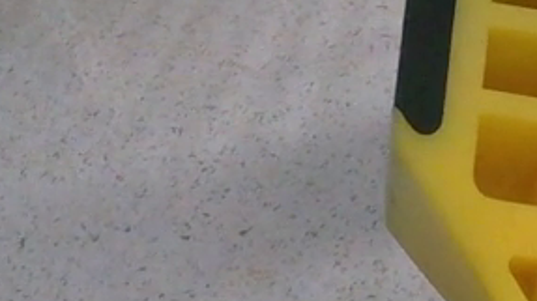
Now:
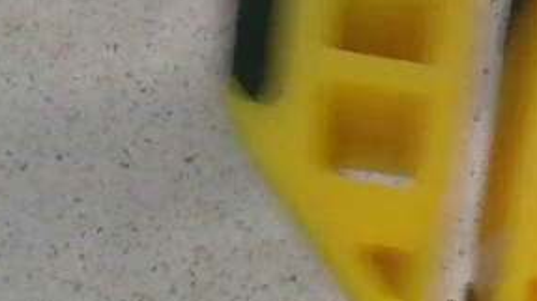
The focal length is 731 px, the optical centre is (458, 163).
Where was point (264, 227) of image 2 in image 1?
[310, 295]
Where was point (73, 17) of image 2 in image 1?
[144, 104]
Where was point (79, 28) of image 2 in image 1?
[149, 114]
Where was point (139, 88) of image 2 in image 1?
[200, 168]
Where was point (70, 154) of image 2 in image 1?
[137, 227]
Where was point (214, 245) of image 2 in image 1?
out of view
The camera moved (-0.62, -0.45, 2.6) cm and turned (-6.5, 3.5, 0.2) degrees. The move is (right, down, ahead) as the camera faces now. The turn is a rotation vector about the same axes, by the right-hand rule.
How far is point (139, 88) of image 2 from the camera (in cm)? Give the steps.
In image 1: (200, 168)
Lens distortion: small
With the camera's turn undone = (200, 168) rotated by (6.5, -3.5, -0.2) degrees = (147, 85)
Shift in x = 147 - 139 = 8 px, too small to triangulate
Depth ≈ 36.9 cm
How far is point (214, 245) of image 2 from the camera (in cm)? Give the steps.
In image 1: out of view, so can't triangulate
Depth ≈ 30.6 cm
